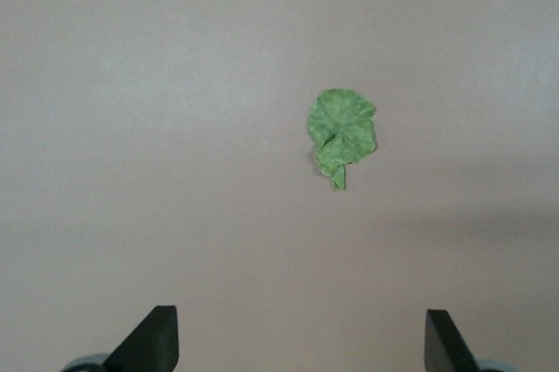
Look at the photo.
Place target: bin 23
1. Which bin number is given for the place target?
The place target is bin 23.
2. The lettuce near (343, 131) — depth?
62.1 cm
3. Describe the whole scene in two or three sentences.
A single green, leaf-like piece resembling lettuce lies on a plain, pale surface. The dark tips of a gripper show at the bottom left and bottom right, and the rest of the surface is empty.
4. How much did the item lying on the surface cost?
The photo can't show what it cost.
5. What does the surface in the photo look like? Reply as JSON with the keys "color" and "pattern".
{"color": "pale greyish beige", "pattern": "plain"}
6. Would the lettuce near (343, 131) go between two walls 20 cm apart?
yes
